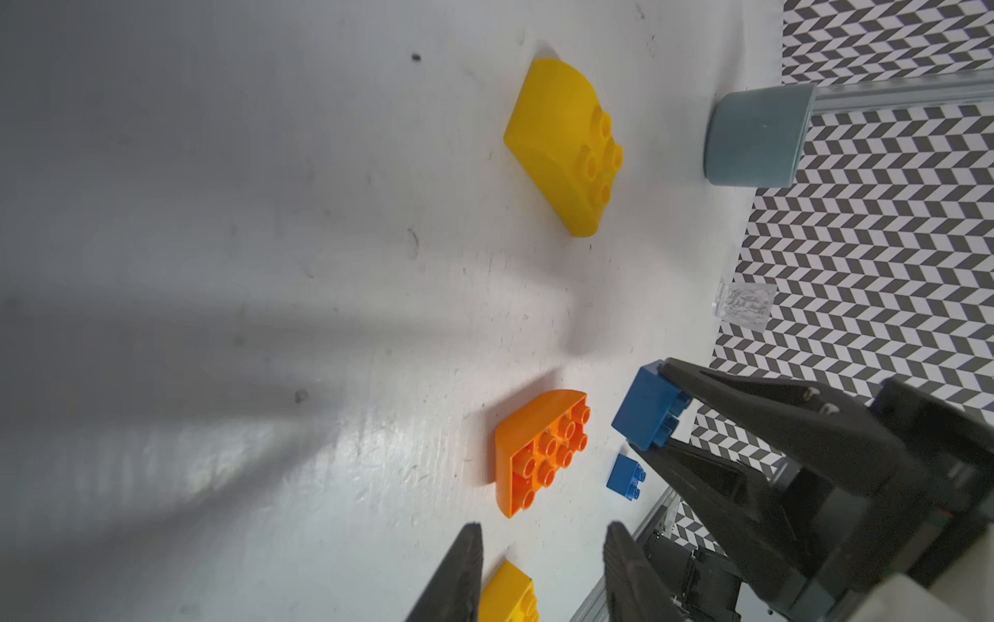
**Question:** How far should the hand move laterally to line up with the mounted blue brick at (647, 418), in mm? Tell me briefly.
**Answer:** Probably 58 millimeters to the right.

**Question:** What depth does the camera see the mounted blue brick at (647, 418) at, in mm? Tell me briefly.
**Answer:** Depth: 163 millimeters.

